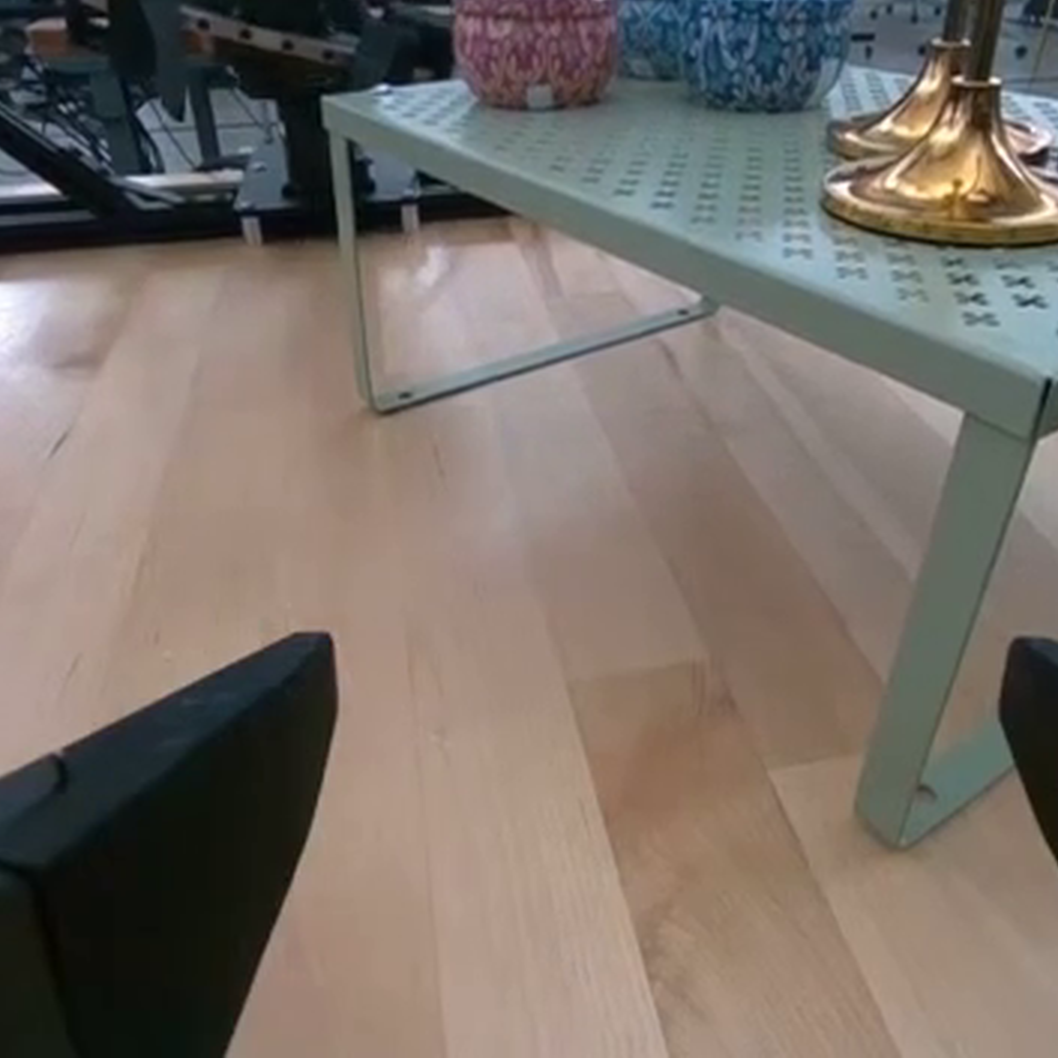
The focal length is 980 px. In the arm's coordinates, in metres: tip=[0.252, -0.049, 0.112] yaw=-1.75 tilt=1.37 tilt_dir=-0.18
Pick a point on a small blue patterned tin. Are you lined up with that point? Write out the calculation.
Small blue patterned tin: pixel (768, 25)
Where the gripper would land if it went straight down: below the picture
Gap right in the picture ≈ 0.054 m
Gap up in the picture ≈ 0.301 m
Picture right, in the arm's axes = (cos(yaw), sin(yaw)) = (cos(-1.75), sin(-1.75)) = (-0.178, -0.984)
Picture up, in the arm's axes = (-sin(yaw), cos(yaw)) = (0.984, -0.178)
Move = gap right * picture right + gap up * picture up = 0.054 * (-0.178, -0.984) + 0.301 * (0.984, -0.178) = (0.287, -0.107) m
Goal = tip + move = (0.252, -0.049) + (0.287, -0.107) = (0.539, -0.156) m
Distance to move = sqrt(0.287^2 + (-0.107)^2) = 0.306 m
Lined up (within 0.02 m)? 0.306 >= 0.02, so no
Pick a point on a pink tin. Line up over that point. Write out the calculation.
Pink tin: pixel (537, 28)
Where the gripper would land if it went straight down: below the picture
Gap right in the picture ≈ -0.028 m
Gap up in the picture ≈ 0.307 m
Picture right, in the arm's axes = (cos(yaw), sin(yaw)) = (cos(-1.75), sin(-1.75)) = (-0.178, -0.984)
Picture up, in the arm's axes = (-sin(yaw), cos(yaw)) = (0.984, -0.178)
Move = gap right * picture right + gap up * picture up = -0.028 * (-0.178, -0.984) + 0.307 * (0.984, -0.178) = (0.307, -0.027) m
Goal = tip + move = (0.252, -0.049) + (0.307, -0.027) = (0.559, -0.076) m
Distance to move = sqrt(0.307^2 + (-0.027)^2) = 0.308 m
Lined up before moving (within 0.02 m)? 0.308 >= 0.02, so no
